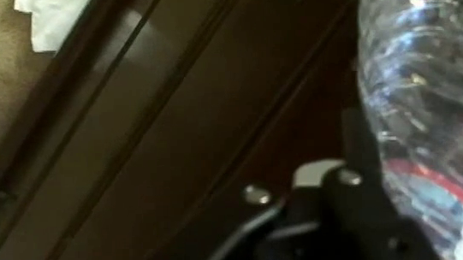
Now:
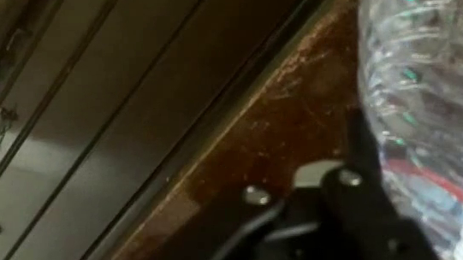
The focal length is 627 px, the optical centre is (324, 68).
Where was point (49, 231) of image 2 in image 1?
out of view
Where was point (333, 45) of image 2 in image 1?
hidden
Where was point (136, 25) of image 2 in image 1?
[155, 188]
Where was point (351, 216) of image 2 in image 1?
on the gripper
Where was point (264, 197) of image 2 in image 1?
on the gripper
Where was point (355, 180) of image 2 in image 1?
on the gripper
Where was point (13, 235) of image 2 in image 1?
out of view
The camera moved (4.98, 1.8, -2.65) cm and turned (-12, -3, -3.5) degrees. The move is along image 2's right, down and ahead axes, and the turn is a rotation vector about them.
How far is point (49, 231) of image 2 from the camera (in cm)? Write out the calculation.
Match in image 1: out of view, so can't triangulate
Estimated depth: about 48.3 cm
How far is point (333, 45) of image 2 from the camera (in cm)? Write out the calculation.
Match in image 1: hidden, so can't triangulate
Estimated depth: about 28.4 cm
